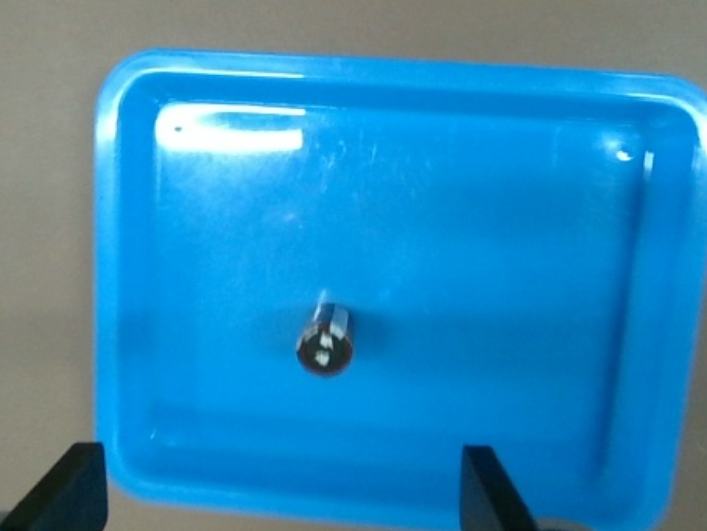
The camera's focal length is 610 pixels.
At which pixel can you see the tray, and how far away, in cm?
[131, 262], 34.8 cm
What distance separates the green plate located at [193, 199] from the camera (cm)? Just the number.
No green plate visible.
